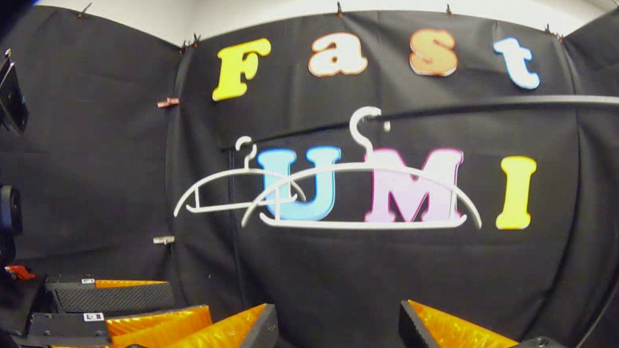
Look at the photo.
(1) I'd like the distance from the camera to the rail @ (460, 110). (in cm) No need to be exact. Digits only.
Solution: 24
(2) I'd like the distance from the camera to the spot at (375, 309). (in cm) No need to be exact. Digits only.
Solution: 81
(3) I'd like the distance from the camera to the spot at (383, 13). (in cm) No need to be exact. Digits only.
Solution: 83
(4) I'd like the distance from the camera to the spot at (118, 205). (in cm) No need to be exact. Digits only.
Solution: 79
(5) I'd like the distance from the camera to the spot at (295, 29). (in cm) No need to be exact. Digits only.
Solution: 92
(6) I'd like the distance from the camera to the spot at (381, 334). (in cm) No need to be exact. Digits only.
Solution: 79
